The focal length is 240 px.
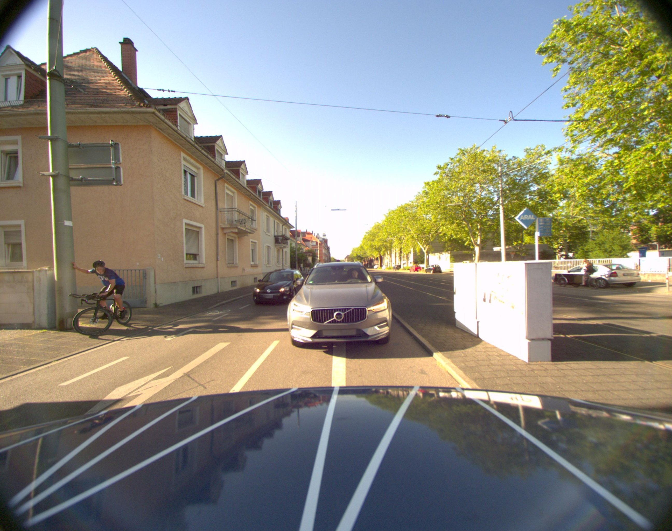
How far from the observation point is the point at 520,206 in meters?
27.5

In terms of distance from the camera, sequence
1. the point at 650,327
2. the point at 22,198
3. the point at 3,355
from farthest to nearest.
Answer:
1. the point at 22,198
2. the point at 650,327
3. the point at 3,355

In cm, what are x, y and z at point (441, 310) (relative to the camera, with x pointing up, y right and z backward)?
(-139, 340, -774)

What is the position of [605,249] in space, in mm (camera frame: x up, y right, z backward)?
(1720, 24776, -21800)

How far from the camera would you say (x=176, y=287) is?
10.4 metres

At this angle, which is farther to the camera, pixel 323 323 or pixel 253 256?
pixel 253 256

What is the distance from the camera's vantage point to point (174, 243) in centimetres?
1046

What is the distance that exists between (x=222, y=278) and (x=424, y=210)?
76.0 ft

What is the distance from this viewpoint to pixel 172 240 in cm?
1034

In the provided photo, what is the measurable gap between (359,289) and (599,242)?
95.9 feet

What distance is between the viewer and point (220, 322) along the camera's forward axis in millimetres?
7449

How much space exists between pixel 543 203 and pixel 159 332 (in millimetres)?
32497

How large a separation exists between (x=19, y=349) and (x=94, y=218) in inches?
244

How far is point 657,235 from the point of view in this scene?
124ft

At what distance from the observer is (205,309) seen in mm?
9737

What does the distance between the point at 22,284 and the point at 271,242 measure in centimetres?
1989

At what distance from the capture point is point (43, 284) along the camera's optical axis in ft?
19.0

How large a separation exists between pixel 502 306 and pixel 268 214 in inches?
942

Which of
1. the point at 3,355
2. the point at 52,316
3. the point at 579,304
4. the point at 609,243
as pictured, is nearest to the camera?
the point at 3,355

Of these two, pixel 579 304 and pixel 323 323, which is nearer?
pixel 323 323

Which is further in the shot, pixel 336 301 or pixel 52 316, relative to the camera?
pixel 52 316

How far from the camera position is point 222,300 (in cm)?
1189

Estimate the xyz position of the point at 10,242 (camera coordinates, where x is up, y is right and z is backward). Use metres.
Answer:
(1.02, -13.12, -9.46)
